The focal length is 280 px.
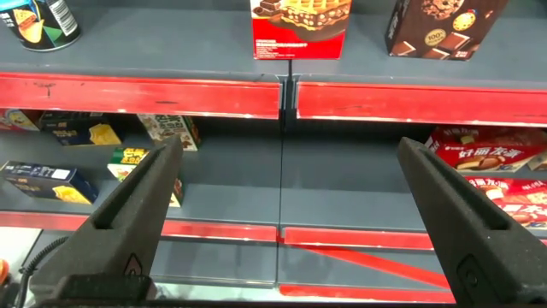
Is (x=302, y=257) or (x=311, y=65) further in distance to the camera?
(x=302, y=257)

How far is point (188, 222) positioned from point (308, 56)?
1.406ft

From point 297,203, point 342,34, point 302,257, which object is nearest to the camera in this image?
point 342,34

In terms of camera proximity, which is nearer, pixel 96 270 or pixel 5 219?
pixel 96 270

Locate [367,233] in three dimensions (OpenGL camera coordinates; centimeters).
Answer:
(20.0, -17.2, -58.5)

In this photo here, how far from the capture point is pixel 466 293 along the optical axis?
0.274 ft

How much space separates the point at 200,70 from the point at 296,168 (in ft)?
1.334

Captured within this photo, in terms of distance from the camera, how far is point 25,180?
1.953ft

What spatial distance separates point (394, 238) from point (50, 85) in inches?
25.41

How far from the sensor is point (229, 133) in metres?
0.736

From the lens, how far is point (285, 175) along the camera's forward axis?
65.8 cm

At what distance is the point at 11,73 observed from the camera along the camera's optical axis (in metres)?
0.315

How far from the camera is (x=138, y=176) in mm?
94

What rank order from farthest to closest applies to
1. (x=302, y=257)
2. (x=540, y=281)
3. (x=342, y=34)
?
(x=302, y=257) → (x=342, y=34) → (x=540, y=281)

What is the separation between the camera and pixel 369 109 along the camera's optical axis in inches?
13.10

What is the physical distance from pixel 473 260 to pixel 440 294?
998 mm

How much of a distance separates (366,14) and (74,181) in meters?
0.643

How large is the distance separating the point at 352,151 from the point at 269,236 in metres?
0.297

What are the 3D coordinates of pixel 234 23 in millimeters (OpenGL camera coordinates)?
(-50, 166, -357)

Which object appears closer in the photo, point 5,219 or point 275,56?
point 275,56

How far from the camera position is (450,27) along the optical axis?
0.303m

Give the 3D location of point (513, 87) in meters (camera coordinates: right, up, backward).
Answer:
(0.265, 0.071, -0.304)

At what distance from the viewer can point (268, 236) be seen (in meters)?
0.585
